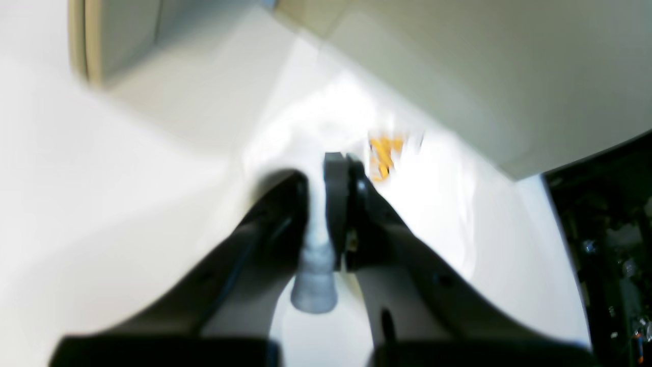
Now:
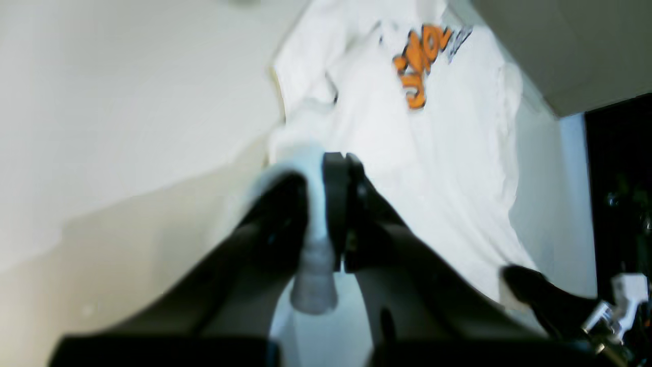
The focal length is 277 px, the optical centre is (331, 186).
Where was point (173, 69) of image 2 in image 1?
[174, 216]
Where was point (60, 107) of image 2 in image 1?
[85, 264]
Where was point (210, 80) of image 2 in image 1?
[203, 220]
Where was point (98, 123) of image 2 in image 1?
[113, 271]
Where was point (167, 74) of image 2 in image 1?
[170, 221]
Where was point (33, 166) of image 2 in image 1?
[60, 316]
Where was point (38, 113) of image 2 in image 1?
[68, 272]
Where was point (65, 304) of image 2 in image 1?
out of view
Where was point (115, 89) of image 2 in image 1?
[128, 241]
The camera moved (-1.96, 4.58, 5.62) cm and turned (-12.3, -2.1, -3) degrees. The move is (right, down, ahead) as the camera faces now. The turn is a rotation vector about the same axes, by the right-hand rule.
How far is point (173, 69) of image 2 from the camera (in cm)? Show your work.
Match in image 1: (174, 216)
Lens distortion: small
Without the rotation = (174, 216) rotated by (12.3, 2.1, 3) degrees = (187, 148)
Disparity in y = 148 - 69 = 79 px
Pixels from centre = 148 - 186 = -38 px
Depth = (focal length * move down - pixels from centre * move ahead) / disparity = (277 * 4.58 - (-38) * 5.62) / 79 = (1268.66 - (-213.56)) / 79 = 1482.22 / 79 = 18.8 cm
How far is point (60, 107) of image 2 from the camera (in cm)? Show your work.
Match in image 1: (85, 264)
Lens distortion: small
Without the rotation = (85, 264) rotated by (12.3, 2.1, 3) degrees = (108, 189)
Disparity in y = 189 - 107 = 82 px
Pixels from centre = 189 - 186 = 3 px
Depth = (focal length * move down - pixels from centre * move ahead) / disparity = (277 * 4.58 - 3 * 5.62) / 82 = (1268.66 - 16.86) / 82 = 1251.8 / 82 = 15.3 cm
